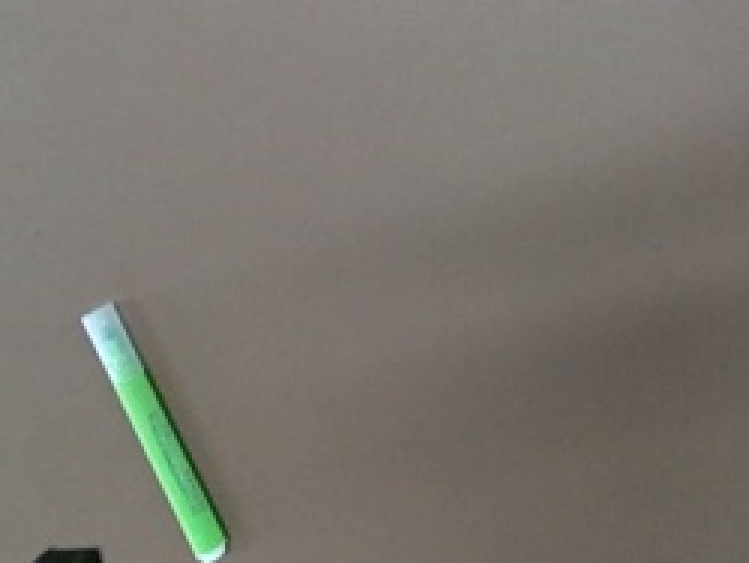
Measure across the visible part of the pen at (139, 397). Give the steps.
True size ~ 13.1 cm
Endpoints: (97, 310), (217, 558)
Size in the image = sqrt((217 - 97)**2 + (558 - 310)**2) = 276 px
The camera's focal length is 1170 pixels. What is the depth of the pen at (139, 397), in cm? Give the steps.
Depth = focal length * true size / size in the image = 1170 * 13.1 / 276 = 55.5 cm
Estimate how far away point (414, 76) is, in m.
0.506
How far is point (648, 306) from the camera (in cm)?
50.9
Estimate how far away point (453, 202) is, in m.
0.513
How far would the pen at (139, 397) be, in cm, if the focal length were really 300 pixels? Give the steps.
Depth = focal length * true size / size in the image = 300 * 13.1 / 276 = 14.2 cm
